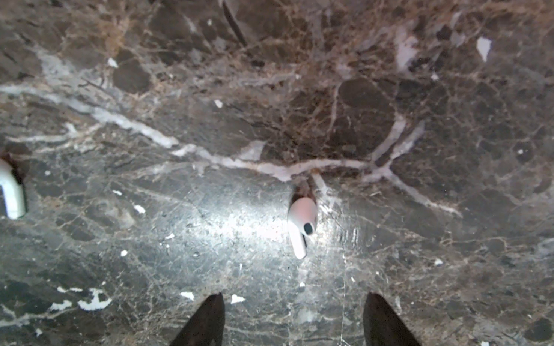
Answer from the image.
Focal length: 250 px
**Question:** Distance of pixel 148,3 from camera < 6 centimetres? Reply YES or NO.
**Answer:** NO.

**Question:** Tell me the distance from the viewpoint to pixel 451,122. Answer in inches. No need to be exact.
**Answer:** 4

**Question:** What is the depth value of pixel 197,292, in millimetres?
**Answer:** 150

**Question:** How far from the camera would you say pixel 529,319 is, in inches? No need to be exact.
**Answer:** 5

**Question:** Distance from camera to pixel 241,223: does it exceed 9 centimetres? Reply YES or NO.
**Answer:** YES.

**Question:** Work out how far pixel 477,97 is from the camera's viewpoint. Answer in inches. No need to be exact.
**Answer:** 4

